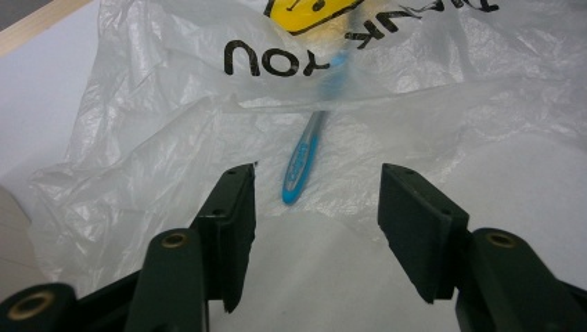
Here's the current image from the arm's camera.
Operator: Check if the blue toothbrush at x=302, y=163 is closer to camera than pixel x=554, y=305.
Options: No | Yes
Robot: No
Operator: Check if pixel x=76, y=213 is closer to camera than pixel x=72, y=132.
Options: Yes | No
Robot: Yes
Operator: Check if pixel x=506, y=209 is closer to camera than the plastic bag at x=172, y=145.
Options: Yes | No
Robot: Yes
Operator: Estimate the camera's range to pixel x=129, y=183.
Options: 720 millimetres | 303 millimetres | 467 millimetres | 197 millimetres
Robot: 197 millimetres
